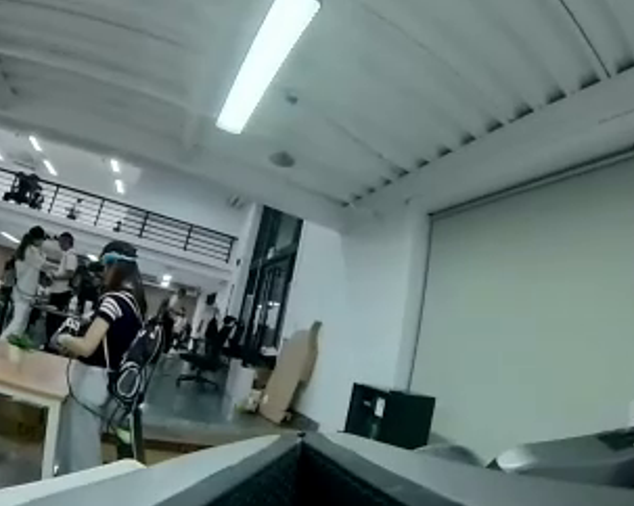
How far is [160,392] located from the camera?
11.935 ft

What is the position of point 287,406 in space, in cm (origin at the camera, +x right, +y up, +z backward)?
(-33.9, -183.5, -349.6)

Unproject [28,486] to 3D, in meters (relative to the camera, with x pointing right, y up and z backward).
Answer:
(-0.724, -0.573, -0.487)

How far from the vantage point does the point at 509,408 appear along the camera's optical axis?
1.844 meters

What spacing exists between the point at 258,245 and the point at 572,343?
16.675 feet

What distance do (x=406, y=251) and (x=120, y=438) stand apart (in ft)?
8.647

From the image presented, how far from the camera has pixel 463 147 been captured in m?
2.508

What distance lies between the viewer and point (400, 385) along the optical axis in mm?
2573

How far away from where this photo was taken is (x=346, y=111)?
241.0 centimetres

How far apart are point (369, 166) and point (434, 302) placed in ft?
4.705

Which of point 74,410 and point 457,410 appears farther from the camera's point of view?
point 457,410

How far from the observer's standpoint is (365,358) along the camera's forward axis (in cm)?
296.0

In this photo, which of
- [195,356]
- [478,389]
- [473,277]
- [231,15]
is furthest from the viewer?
[195,356]

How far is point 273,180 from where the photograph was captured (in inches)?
139.49

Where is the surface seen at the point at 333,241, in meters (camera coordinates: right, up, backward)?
(0.220, 0.154, -4.160)

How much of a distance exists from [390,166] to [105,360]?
2.791m

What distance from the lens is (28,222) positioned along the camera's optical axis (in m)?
4.933

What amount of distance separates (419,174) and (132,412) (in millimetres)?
2919

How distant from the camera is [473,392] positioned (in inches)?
83.10

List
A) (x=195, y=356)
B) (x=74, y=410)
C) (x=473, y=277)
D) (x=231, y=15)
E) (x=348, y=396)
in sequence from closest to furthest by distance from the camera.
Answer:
1. (x=74, y=410)
2. (x=231, y=15)
3. (x=473, y=277)
4. (x=348, y=396)
5. (x=195, y=356)

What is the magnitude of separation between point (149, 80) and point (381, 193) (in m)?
2.448

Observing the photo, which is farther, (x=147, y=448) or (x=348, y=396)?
(x=348, y=396)

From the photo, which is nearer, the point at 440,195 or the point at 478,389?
the point at 478,389
